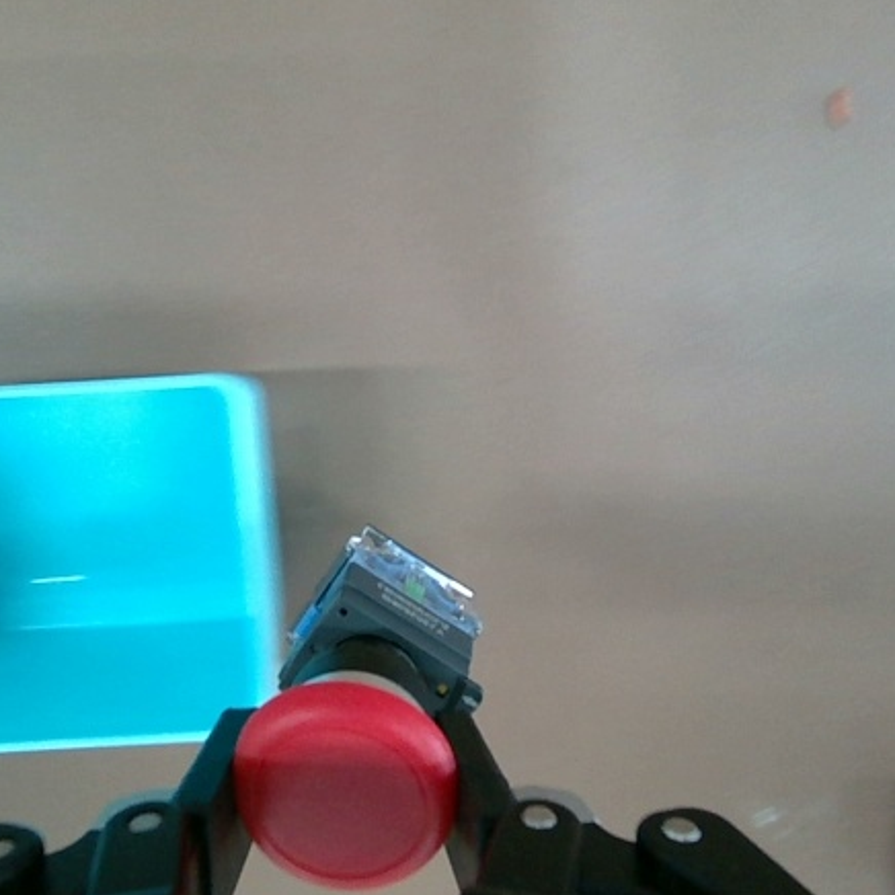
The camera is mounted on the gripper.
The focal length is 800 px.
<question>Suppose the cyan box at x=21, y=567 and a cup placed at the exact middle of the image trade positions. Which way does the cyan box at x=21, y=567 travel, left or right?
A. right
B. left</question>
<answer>A. right</answer>
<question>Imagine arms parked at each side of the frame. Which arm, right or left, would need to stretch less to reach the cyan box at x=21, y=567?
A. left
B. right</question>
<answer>A. left</answer>
